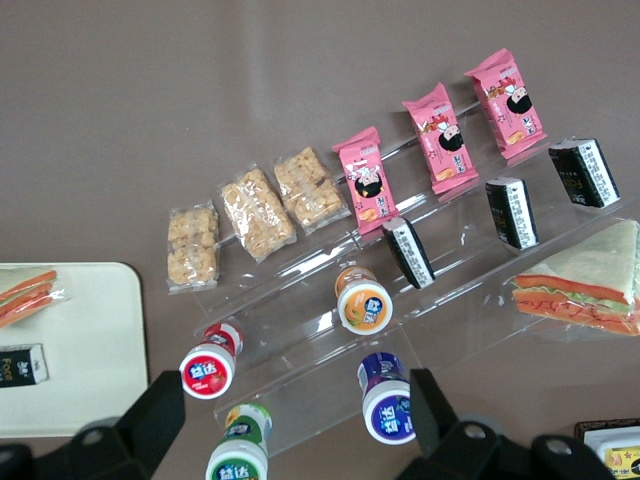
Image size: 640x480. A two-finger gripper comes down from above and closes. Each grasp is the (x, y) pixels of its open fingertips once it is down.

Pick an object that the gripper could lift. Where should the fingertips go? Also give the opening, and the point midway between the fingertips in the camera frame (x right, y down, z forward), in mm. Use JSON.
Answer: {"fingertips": [[409, 157], [460, 128]], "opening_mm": 75, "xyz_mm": [143, -126, 498]}

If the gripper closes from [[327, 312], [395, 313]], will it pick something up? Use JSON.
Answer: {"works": true}

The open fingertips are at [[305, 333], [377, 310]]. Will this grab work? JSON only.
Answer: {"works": false, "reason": "finger_hits_object"}

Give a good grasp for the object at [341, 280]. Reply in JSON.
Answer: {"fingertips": [[329, 313], [394, 287]]}

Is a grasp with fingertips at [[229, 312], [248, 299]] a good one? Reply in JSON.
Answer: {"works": false, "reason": "too_narrow"}

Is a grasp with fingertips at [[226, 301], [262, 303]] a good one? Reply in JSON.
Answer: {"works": false, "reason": "slips"}

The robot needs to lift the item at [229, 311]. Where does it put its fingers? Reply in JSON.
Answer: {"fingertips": [[240, 290], [253, 311]]}

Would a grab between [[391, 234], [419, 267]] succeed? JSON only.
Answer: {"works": false, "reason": "too_narrow"}

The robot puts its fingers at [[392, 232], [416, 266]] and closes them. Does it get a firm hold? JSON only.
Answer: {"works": false, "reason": "too_narrow"}

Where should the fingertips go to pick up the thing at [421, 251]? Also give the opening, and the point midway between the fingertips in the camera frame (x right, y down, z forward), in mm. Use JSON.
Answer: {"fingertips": [[385, 261], [425, 241]], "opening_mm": 51, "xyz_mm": [92, 12, 439]}

